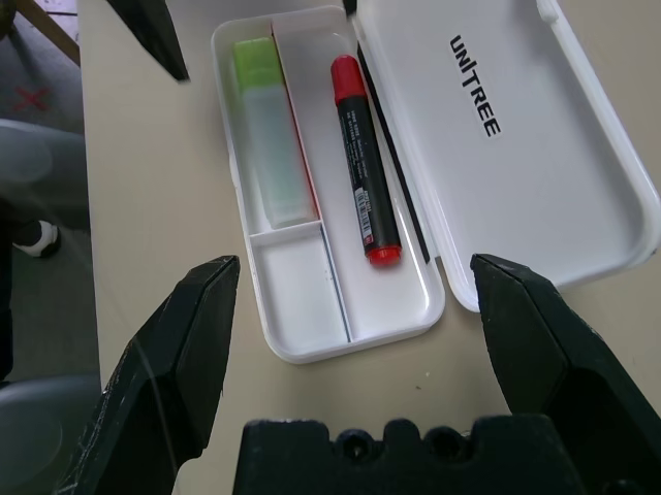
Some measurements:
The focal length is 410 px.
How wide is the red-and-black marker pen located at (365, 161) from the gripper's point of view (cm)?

1.7 cm.

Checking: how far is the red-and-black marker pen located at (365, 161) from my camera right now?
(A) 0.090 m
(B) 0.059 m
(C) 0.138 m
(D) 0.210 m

D

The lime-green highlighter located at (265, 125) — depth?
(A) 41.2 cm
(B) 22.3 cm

B

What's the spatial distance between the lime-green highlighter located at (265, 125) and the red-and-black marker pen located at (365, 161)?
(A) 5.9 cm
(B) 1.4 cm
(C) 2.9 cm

A

